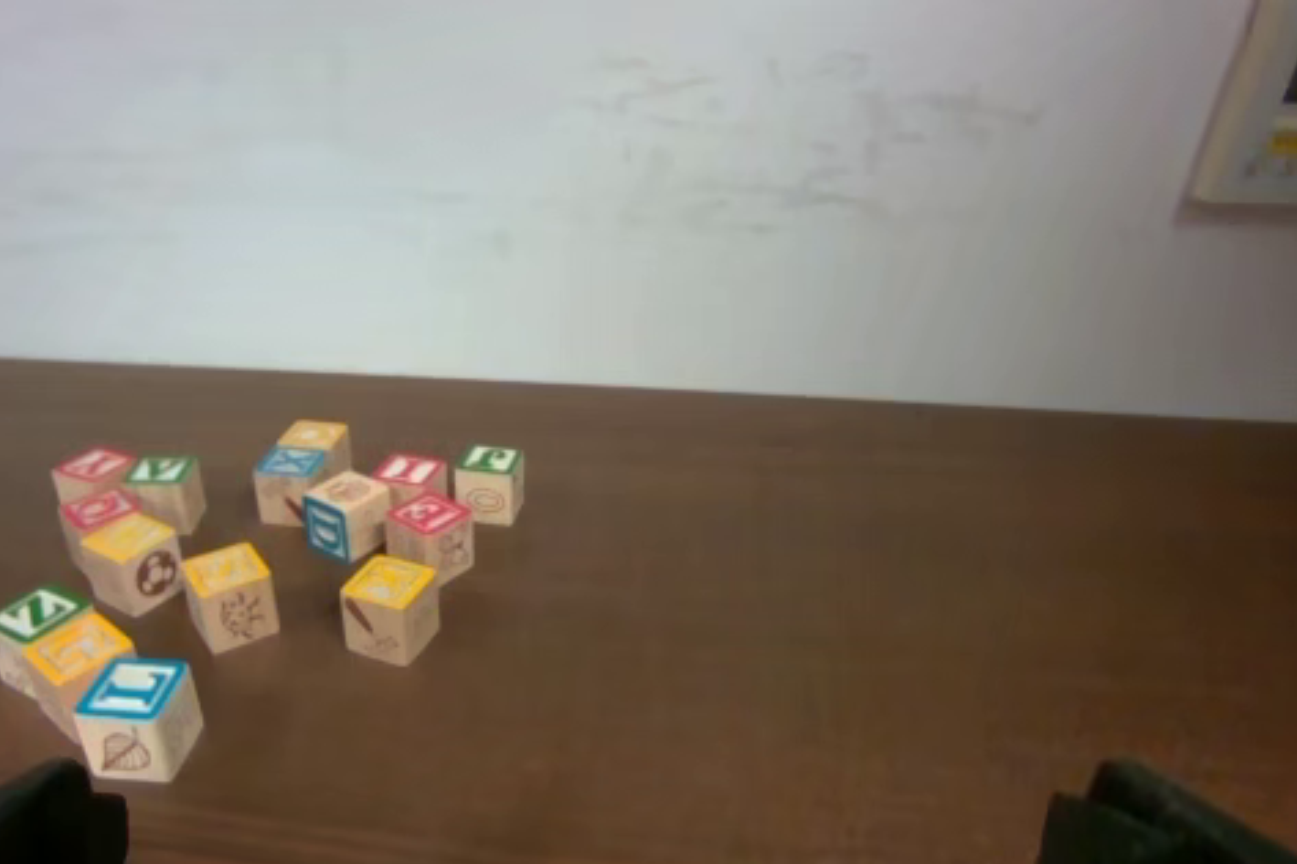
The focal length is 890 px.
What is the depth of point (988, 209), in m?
0.545
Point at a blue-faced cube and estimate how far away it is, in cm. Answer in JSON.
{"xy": [138, 714], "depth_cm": 30.0}
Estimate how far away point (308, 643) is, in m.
0.380
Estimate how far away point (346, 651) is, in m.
0.375
